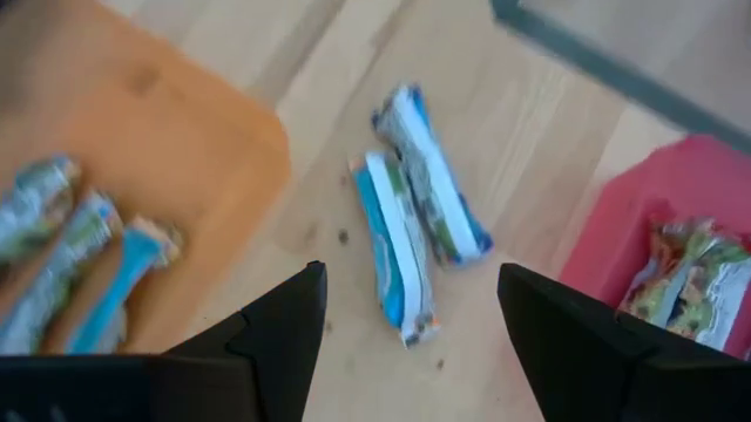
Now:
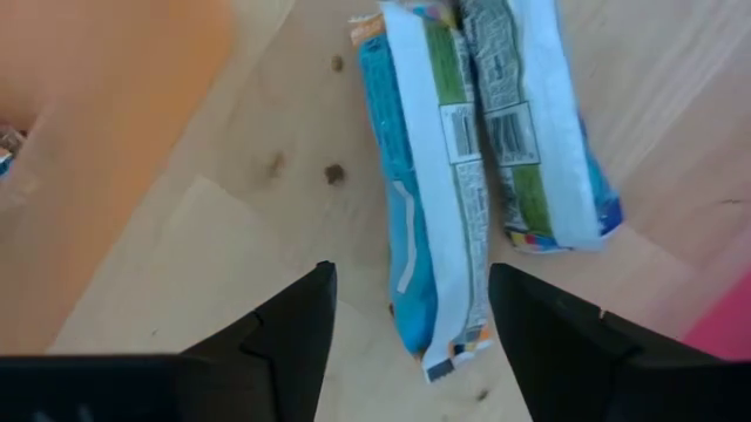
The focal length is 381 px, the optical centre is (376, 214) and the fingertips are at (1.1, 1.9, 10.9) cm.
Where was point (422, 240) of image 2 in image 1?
[393, 262]
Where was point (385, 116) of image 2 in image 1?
[369, 203]
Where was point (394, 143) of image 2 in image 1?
[375, 216]
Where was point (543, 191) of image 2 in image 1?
[448, 231]
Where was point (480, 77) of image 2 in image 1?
[412, 182]
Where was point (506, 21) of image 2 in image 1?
[419, 157]
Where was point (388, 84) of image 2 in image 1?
[370, 188]
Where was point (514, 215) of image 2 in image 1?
[439, 247]
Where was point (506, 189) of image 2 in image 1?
[433, 234]
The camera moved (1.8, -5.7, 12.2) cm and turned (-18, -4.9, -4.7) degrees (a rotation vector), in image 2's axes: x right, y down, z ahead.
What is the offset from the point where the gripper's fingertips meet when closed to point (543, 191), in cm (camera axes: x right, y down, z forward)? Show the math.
In image 1: (448, 231)
Lens distortion: small
With the camera's turn undone = (448, 231) rotated by (18, 4.9, 4.7) degrees = (489, 116)
Disparity in y = 116 - 191 = -75 px
Pixels from centre = 116 - 214 = -98 px
Depth = (focal length * move down - pixels from centre * move ahead) / disparity = (381 * (-5.7) - (-98) * 12.2) / (-75) = (-2171.7 - (-1195.6)) / (-75) = -976.1 / (-75) = 13.0 cm
Right of the camera = (x - centre x) * depth / focal length = (543 - 376) * 13.0 / 381 = 5.7 cm
Down from the camera = (y - centre y) * depth / focal length = (191 - 214) * 13.0 / 381 = -0.8 cm
From the fingertips = (right, down, depth) - fingertips = (5.7, -0.8, 13.0) - (1.1, 1.9, 10.9) = (4.6, -2.7, 2.1) cm
Would closing now pinch that exact spot? no
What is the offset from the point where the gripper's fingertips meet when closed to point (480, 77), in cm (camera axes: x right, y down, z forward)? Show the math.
In image 1: (412, 182)
Lens distortion: small, but there's too little parallax to triangulate reliably
Depth by eye ~ 13.0 cm
Right of the camera = (x - centre x) * depth / focal length = (480 - 376) * 13.0 / 381 = 3.5 cm
Down from the camera = (y - centre y) * depth / focal length = (77 - 214) * 13.0 / 381 = -4.7 cm
From the fingertips = (right, down, depth) - fingertips = (3.5, -4.7, 13.0) - (1.1, 1.9, 10.9) = (2.4, -6.6, 2.1) cm
Would closing now pinch that exact spot? no
